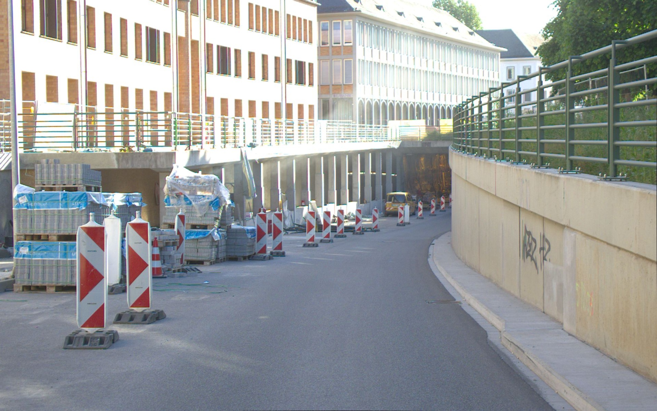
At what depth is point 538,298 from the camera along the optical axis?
48.8 feet

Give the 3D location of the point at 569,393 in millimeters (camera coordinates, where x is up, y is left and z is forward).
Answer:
(-1403, -1794, 8638)

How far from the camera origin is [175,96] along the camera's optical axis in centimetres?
7532

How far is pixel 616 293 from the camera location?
977 cm

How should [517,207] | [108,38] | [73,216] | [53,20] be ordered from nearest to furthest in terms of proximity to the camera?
[517,207]
[73,216]
[53,20]
[108,38]

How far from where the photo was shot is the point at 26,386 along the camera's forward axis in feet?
30.2

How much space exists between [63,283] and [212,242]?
839 cm

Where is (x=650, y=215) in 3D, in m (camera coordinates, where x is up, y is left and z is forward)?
(-0.11, -2.39, 8.66)

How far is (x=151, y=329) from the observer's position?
1356cm

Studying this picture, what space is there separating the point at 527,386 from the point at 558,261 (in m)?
4.11

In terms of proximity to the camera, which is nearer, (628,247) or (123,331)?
(628,247)

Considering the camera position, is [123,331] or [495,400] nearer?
[495,400]

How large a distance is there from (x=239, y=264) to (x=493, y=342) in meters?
15.2

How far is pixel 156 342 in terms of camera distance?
1194cm

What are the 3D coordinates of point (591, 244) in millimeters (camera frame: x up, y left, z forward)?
(-397, -2440, 10773)

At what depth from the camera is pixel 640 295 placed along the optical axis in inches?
352

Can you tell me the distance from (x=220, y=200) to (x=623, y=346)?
18.3 m

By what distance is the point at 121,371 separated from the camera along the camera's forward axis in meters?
10.1

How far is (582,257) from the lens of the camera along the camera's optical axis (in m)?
11.2

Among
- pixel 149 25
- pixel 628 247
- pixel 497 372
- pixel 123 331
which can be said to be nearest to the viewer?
pixel 628 247

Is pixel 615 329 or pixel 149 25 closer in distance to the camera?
pixel 615 329

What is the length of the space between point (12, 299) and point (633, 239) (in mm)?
10737

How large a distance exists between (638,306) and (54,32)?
153 feet
